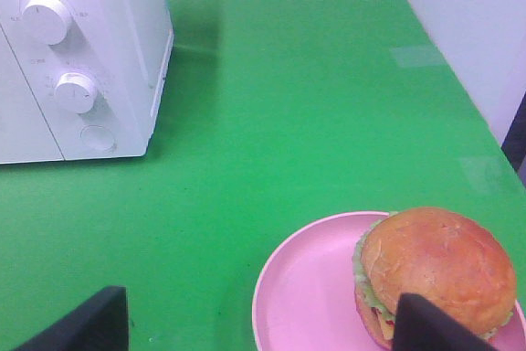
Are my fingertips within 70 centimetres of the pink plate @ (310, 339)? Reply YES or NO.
YES
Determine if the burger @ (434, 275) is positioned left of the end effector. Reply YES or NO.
NO
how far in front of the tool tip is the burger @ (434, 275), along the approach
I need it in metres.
0.168 metres
